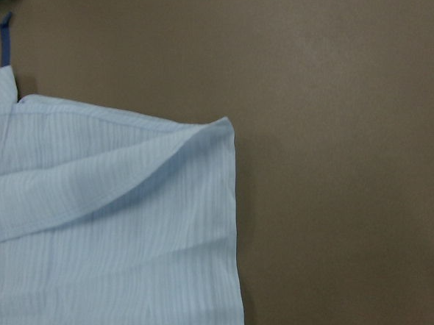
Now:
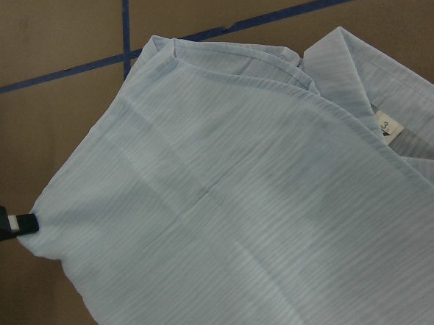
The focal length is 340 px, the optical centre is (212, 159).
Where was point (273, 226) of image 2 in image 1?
out of view
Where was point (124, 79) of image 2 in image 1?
out of view
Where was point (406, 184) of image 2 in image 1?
out of view
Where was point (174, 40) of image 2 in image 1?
out of view
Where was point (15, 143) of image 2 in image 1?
out of view
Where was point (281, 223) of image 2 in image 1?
out of view
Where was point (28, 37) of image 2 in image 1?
out of view
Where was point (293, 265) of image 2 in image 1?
out of view
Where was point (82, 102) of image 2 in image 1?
out of view
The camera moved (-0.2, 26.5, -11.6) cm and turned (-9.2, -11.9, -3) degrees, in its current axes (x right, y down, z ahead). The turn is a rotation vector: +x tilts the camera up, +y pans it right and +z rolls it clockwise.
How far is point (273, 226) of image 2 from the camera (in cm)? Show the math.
Match in image 1: out of view, so can't triangulate
Depth ≈ 31.3 cm
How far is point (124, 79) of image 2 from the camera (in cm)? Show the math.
Match in image 1: out of view, so can't triangulate
Depth ≈ 39.7 cm
